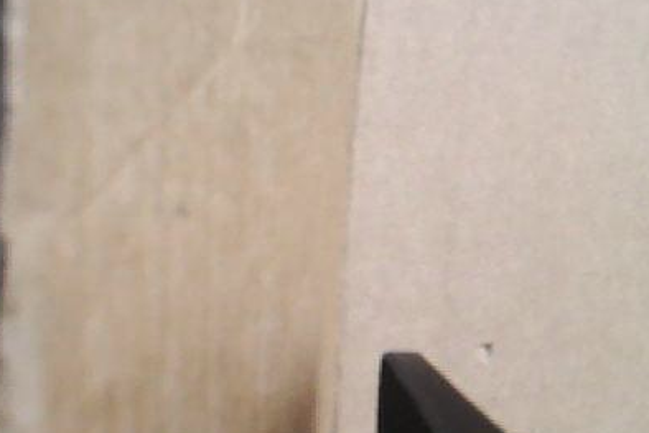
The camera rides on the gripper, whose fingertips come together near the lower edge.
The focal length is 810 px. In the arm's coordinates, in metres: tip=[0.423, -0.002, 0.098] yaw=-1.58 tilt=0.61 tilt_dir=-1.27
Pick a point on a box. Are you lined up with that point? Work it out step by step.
Box: pixel (537, 96)
Going straight down, the gripper lands at: (180, 376)
Gap right in the image ≈ 0.095 m
Gap up in the image ≈ 0.041 m
Image right, in the arm's axes = (cos(yaw), sin(yaw)) = (cos(-1.58), sin(-1.58)) = (-0.009, -1.000)
Image up, in the arm's axes = (-sin(yaw), cos(yaw)) = (1.000, -0.009)
Move = gap right × image right + gap up × image up = 0.095 × (-0.009, -1.000) + 0.041 × (1.000, -0.009) = (0.040, -0.095) m
New position = tip + move = (0.423, -0.002) + (0.040, -0.095) = (0.463, -0.097) m
Distance to move = √(0.040² + (-0.095)²) = 0.103 m
Lined up (within 0.02 m)? 0.103 ≥ 0.02, so no
